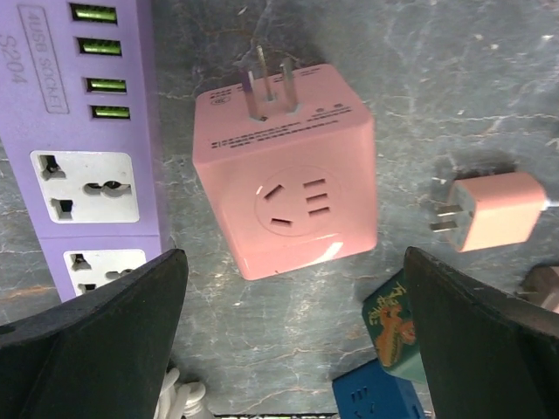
Question: If the camera photo were rotated 360 degrees, which side of the dark green cube seen at (386,310) would the plug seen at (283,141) appear on: right or left?
Answer: left

Question: Sweeping a vertical line from the image's left edge toward its right, would it reach the dark green cube seen at (386,310) before the purple power strip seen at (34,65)?
Answer: no

Question: Would the purple power strip need a longer hook than the dark green cube seen at (386,310) to pull it in to the camera?
Answer: no

Question: If this image were rotated a full 360 degrees, on which side of the plug would the purple power strip be, right or left?
Answer: left

Question: If someone wrongly assumed the dark green cube seen at (386,310) and the plug were equally far from the camera, would they underestimate or overestimate how big the dark green cube seen at (386,310) is compared with the plug?
Answer: underestimate

Question: Reading the picture downward from its upper edge, which comes last, the plug or the dark green cube seen at (386,310)?
Answer: the dark green cube

